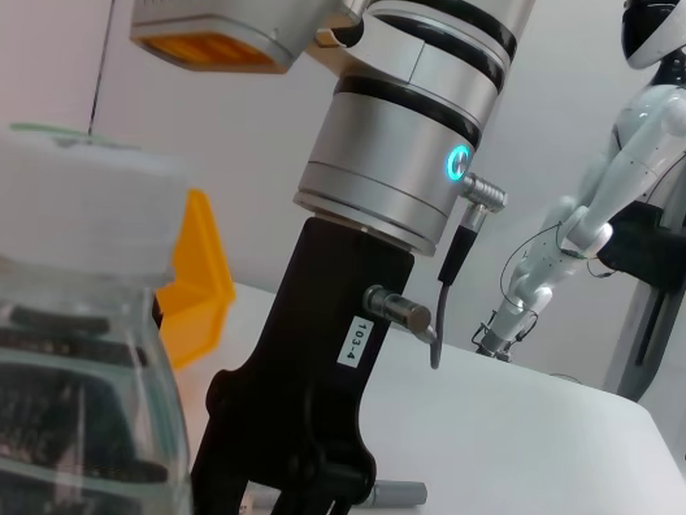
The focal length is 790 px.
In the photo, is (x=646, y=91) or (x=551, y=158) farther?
(x=551, y=158)

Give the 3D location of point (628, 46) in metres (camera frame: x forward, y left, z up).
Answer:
(1.935, -0.691, 0.512)

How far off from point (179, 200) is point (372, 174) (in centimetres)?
15.2

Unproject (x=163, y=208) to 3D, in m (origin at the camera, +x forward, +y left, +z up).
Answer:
(0.123, 0.028, 0.007)

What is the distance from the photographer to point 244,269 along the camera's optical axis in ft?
2.706

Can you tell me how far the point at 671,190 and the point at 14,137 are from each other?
2074 millimetres

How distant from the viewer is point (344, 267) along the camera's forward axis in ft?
0.907

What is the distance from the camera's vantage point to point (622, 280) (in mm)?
2423

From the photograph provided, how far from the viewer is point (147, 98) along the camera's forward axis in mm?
825

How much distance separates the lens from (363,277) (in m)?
0.277

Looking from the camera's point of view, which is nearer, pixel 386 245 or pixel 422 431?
pixel 386 245

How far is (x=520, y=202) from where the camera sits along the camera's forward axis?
8.175 ft

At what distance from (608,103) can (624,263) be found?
2.185 ft

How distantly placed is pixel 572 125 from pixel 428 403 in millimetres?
2016

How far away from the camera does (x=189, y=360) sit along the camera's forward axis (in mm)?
480

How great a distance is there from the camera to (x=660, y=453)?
0.599 metres

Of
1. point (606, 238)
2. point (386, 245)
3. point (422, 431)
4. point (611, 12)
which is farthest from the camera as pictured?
point (611, 12)

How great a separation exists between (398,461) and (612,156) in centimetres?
164.4

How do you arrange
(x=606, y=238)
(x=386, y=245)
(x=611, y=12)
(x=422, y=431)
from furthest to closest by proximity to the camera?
(x=611, y=12) > (x=606, y=238) > (x=422, y=431) > (x=386, y=245)

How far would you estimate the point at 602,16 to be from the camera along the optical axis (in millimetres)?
2369

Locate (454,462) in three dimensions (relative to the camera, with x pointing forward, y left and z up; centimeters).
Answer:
(48.7, -6.9, -12.7)

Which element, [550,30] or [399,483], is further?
[550,30]

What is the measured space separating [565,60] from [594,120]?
200 mm
